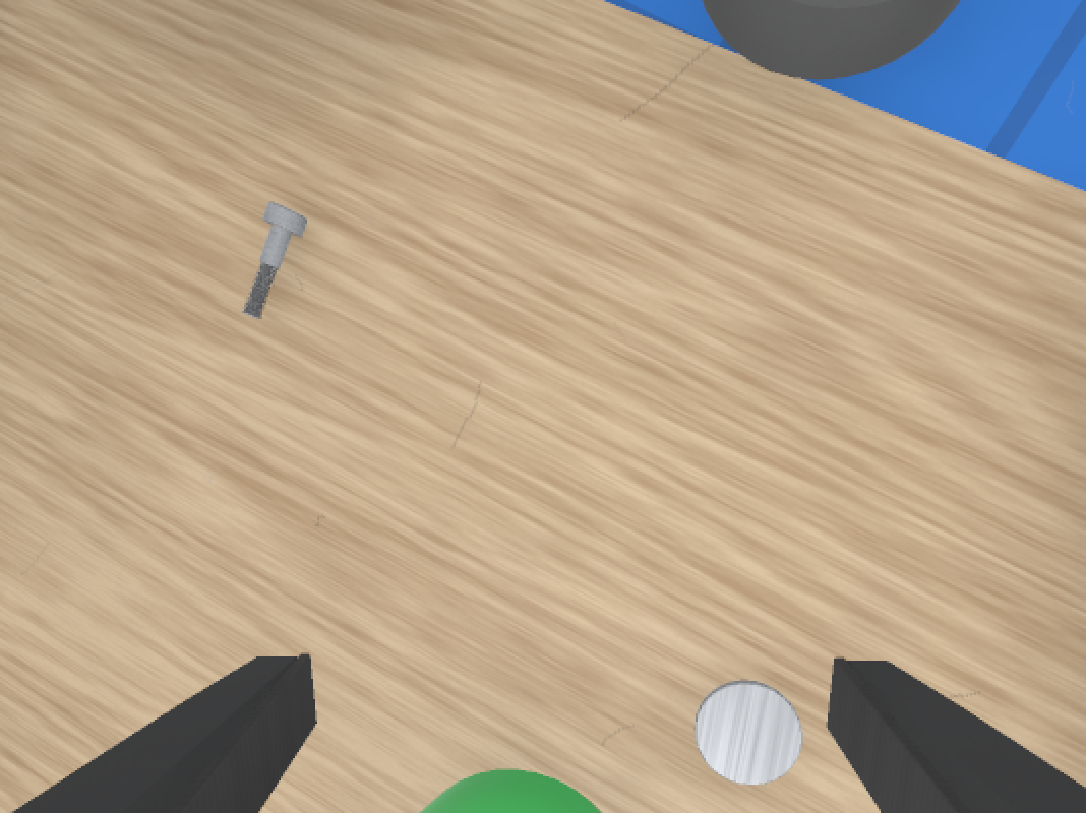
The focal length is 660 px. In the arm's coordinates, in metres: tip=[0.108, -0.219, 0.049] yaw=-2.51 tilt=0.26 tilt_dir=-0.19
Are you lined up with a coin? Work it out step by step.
Coin: at (747, 732)
Where the gripper would land: (591, 649)
Error right in the image ≈ 0.030 m
Error up in the image ≈ -0.013 m
Image right, in the arm's axes = (cos(yaw), sin(yaw)) = (cos(-2.51), sin(-2.51)) = (-0.807, -0.590)
Image up, in the arm's axes = (-sin(yaw), cos(yaw)) = (0.590, -0.807)
Move = error right × image right + error up × image up = 0.030 × (-0.807, -0.590) + (-0.013) × (0.590, -0.807) = (-0.032, -0.007) m
Target = tip + move = (0.108, -0.219) + (-0.032, -0.007) = (0.076, -0.226) m
Distance to move = √((-0.032)² + (-0.007)²) = 0.033 m
Lined up (within 0.02 m)? 0.033 ≥ 0.02, so no
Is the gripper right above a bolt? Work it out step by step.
Bolt: at (273, 253)
Where the gripper would land: (591, 649)
Error right in the image ≈ -0.064 m
Error up in the image ≈ 0.077 m
Image right, in the arm's axes = (cos(yaw), sin(yaw)) = (cos(-2.51), sin(-2.51)) = (-0.807, -0.590)
Image up, in the arm's axes = (-sin(yaw), cos(yaw)) = (0.590, -0.807)
Move = error right × image right + error up × image up = -0.064 × (-0.807, -0.590) + 0.077 × (0.590, -0.807) = (0.097, -0.024) m
Target = tip + move = (0.108, -0.219) + (0.097, -0.024) = (0.205, -0.243) m
Distance to move = √(0.097² + (-0.024)²) = 0.100 m
Lined up (within 0.02 m)? 0.100 ≥ 0.02, so no
